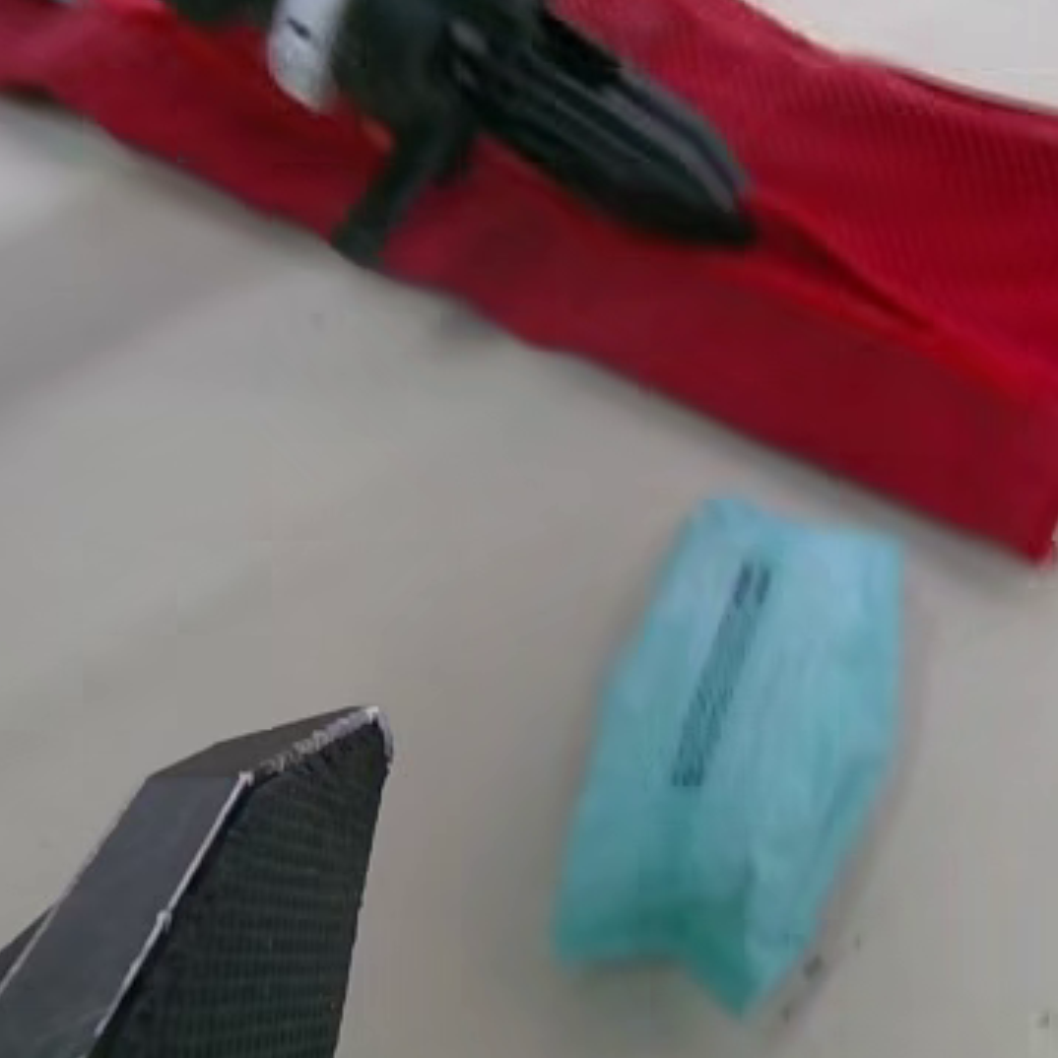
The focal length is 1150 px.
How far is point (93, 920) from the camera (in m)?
0.07
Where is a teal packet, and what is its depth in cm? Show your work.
Pixel: (737, 743)
Edge pixels: (600, 709), (880, 794)
Size in pixels = √((880 - 600)² + (794 - 709)²) = 293 px
True size ≈ 5.1 cm
Depth = focal length × true size / size in pixels = 1150 × 5.1 / 293 = 20.0 cm
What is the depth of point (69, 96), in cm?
34.9
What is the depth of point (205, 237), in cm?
31.8
